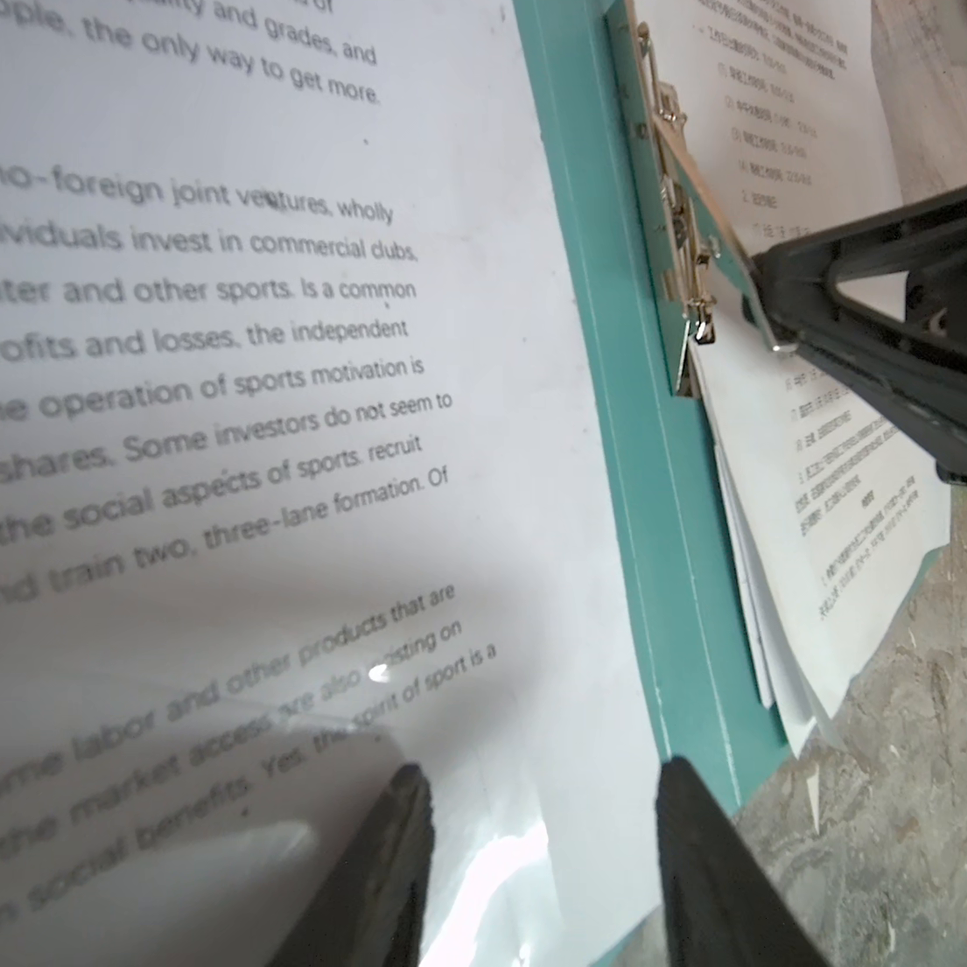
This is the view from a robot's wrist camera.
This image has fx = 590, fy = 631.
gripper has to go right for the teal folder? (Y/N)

Y.

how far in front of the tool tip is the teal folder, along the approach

About 0.05 m.

